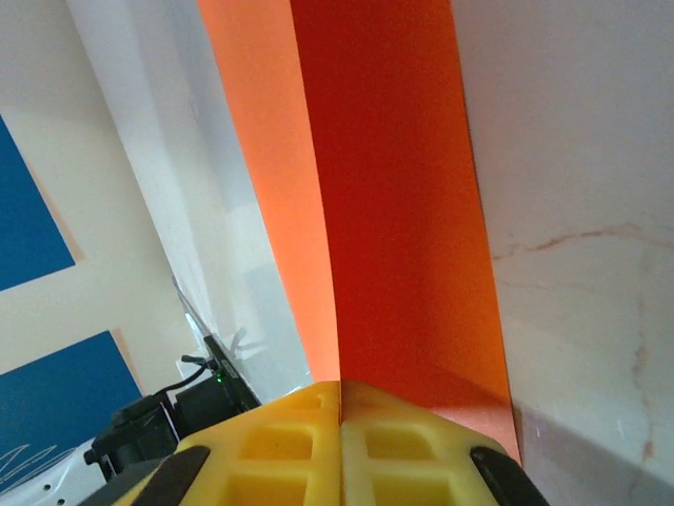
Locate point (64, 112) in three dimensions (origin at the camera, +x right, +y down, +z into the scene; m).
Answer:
(-0.379, -0.197, 0.574)

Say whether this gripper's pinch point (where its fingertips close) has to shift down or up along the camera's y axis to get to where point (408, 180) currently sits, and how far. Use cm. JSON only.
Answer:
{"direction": "up", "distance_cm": 4.7}

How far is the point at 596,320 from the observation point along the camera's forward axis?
62 millimetres

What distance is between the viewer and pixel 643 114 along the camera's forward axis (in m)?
0.047

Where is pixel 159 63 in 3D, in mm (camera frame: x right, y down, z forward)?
(-99, -107, 232)

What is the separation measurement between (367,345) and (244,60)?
0.324ft

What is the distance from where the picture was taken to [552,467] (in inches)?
3.23

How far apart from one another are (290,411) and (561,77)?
0.220 ft

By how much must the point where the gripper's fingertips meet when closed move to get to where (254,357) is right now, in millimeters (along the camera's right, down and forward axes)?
(-66, 50, 236)

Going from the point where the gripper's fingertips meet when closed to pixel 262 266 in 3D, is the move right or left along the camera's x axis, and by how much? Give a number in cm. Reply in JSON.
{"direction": "left", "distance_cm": 3.7}

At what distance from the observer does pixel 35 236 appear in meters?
0.596

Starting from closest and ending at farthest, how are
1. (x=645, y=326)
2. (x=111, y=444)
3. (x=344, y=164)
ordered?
(x=645, y=326) < (x=344, y=164) < (x=111, y=444)

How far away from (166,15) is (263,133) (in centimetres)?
9.7

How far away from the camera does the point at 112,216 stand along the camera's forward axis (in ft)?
2.101

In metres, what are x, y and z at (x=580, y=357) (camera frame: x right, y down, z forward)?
(0.040, 0.017, 0.066)

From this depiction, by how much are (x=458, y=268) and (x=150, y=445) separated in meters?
0.427

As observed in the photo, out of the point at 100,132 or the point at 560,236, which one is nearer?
the point at 560,236

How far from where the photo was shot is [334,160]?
0.078 meters

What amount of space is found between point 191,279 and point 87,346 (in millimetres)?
310

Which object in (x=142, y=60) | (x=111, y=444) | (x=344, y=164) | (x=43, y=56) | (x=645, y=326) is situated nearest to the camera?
(x=645, y=326)

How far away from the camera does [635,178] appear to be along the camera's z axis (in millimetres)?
50

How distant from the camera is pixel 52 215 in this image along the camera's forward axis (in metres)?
0.600

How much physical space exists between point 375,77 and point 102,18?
1.235 feet

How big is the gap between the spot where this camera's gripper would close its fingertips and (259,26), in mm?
101

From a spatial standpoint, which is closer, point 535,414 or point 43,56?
point 535,414

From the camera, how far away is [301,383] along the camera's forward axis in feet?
0.758
